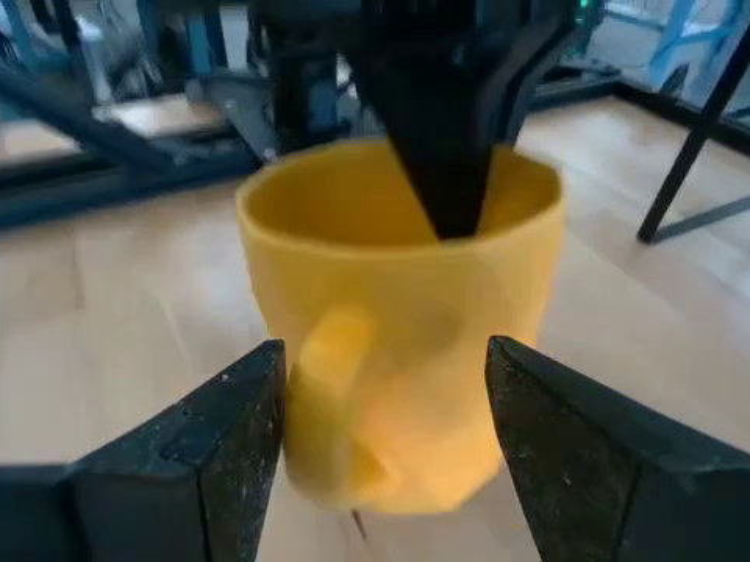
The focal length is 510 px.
How far does the TCP still need to travel forward to reach the level of the orange mug at (402, 319)? Answer: 1.1cm
To center the orange mug at (402, 319) on the gripper's axis, what sideways and vertical motion is required? Answer: 0.4cm right, 0.6cm up
